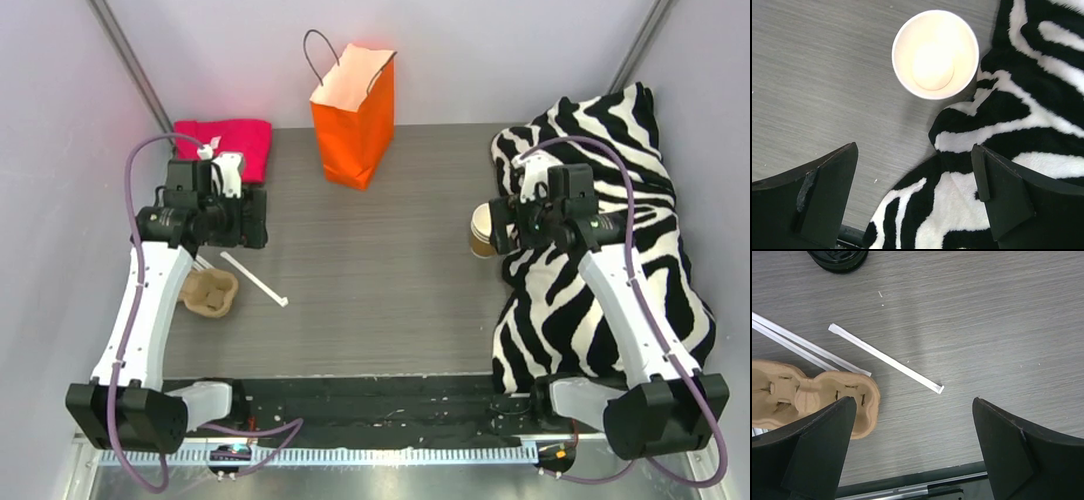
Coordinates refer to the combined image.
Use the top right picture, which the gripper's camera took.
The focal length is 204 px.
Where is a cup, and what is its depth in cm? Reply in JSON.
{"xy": [936, 54], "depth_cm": 28.9}
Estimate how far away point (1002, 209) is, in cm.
10.2
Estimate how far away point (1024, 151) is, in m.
0.188
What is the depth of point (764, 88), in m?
0.331
